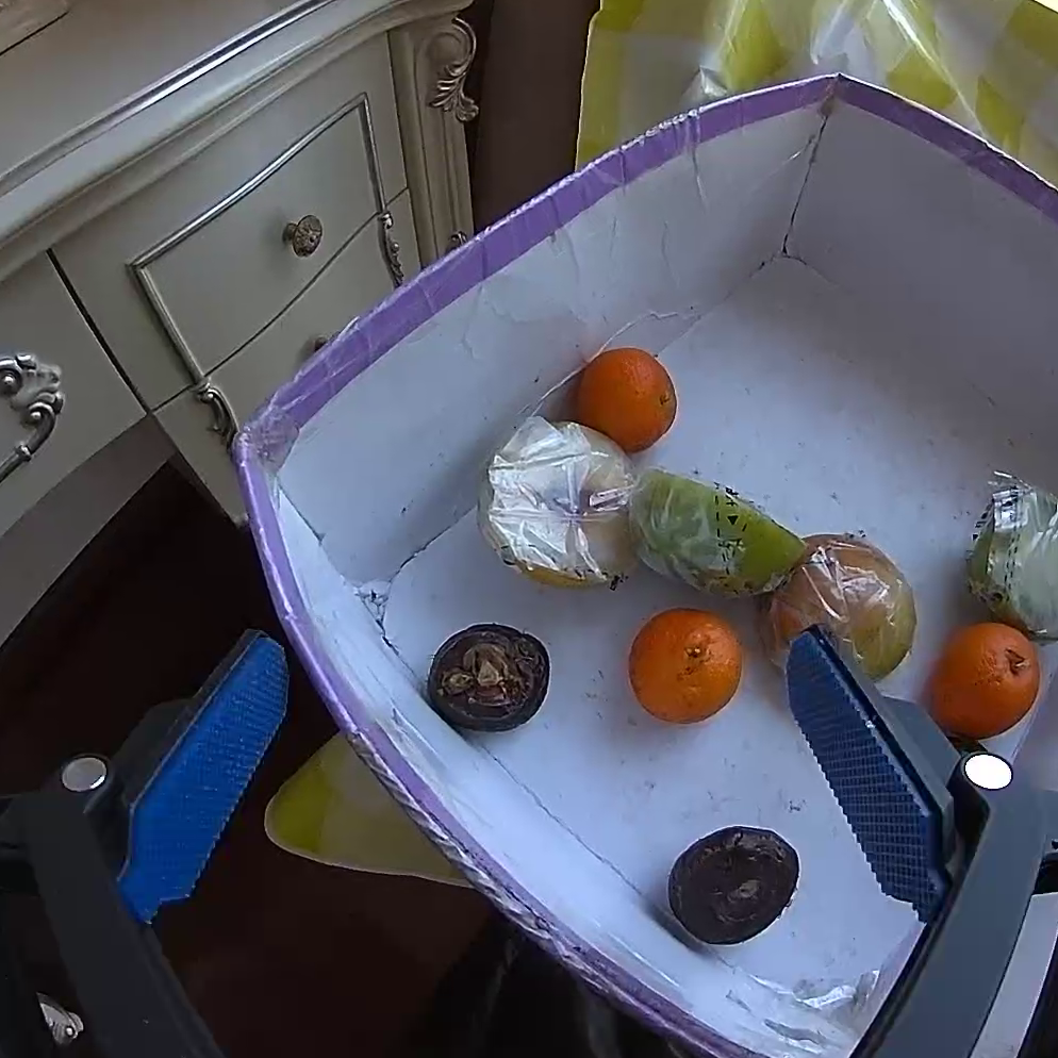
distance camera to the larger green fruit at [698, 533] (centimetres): 20
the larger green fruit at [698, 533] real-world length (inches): 2
